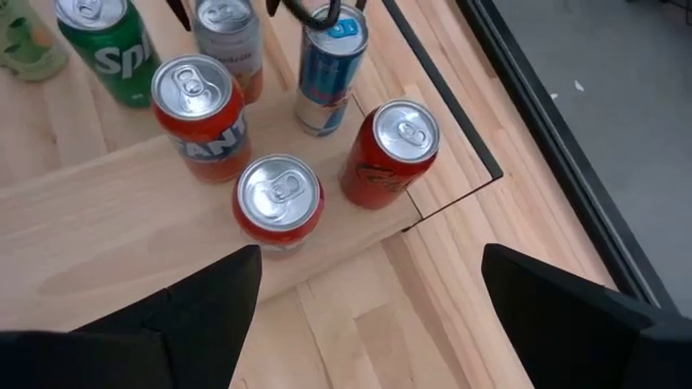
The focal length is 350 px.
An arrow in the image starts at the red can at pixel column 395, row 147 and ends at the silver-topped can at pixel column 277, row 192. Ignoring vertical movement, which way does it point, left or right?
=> left
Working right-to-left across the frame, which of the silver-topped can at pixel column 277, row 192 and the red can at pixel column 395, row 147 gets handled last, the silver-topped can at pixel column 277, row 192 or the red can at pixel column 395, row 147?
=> the silver-topped can
